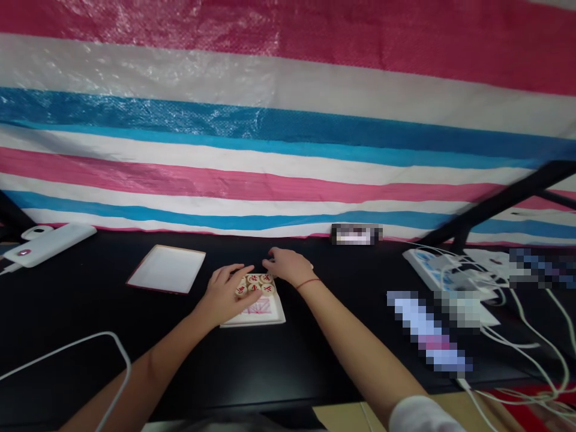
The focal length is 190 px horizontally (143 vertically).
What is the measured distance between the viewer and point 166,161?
28.9cm

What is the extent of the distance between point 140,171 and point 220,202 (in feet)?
0.53

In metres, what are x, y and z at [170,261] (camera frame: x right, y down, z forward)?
(-0.254, 0.132, 0.367)

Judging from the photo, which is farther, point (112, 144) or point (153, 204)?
point (153, 204)

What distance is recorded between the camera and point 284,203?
1.381 feet

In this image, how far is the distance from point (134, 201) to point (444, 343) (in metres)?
0.77

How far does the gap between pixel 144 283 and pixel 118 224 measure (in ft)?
0.69

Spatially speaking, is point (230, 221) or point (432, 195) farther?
point (432, 195)

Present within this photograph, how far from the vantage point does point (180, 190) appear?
12.78 inches

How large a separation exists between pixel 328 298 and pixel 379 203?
13.42 inches

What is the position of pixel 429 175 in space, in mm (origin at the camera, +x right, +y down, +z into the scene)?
(270, -106, 456)

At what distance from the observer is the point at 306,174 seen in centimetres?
36.4

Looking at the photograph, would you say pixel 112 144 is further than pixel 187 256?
No

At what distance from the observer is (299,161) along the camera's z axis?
0.33 m

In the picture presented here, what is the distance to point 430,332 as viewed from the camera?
1.691 feet

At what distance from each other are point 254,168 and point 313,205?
18.8cm

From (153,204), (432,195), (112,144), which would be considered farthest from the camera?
(432,195)

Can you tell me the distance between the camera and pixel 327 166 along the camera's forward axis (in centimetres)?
35.6

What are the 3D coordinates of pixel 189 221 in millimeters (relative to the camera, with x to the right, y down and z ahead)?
(-222, 16, 389)

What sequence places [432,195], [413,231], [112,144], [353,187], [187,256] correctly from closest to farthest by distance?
1. [112,144]
2. [187,256]
3. [353,187]
4. [432,195]
5. [413,231]

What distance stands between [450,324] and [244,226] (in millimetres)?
519

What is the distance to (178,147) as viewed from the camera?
0.899 ft

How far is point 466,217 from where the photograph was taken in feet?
2.23
